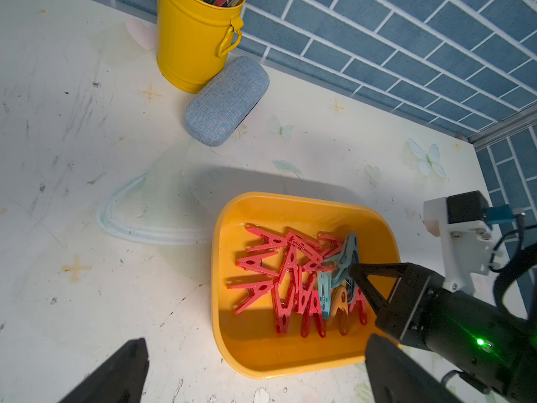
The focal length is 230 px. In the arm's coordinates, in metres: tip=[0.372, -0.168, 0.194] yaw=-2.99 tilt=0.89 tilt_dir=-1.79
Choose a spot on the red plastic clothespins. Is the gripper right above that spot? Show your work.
Red plastic clothespins: pixel (257, 265)
Spot straight below the gripper: (188, 313)
Gap right in the image ≈ 0.076 m
Gap up in the image ≈ 0.048 m
Image right, in the arm's axes = (cos(yaw), sin(yaw)) = (cos(-2.99), sin(-2.99)) = (-0.989, -0.151)
Image up, in the arm's axes = (-sin(yaw), cos(yaw)) = (0.151, -0.989)
Move = gap right * image right + gap up * image up = 0.076 * (-0.989, -0.151) + 0.048 * (0.151, -0.989) = (-0.068, -0.059) m
Target = tip + move = (0.372, -0.168) + (-0.068, -0.059) = (0.304, -0.227) m
Length of the move = sqrt((-0.068)^2 + (-0.059)^2) = 0.090 m
Lined up (within 0.02 m)? 0.090 >= 0.02, so no
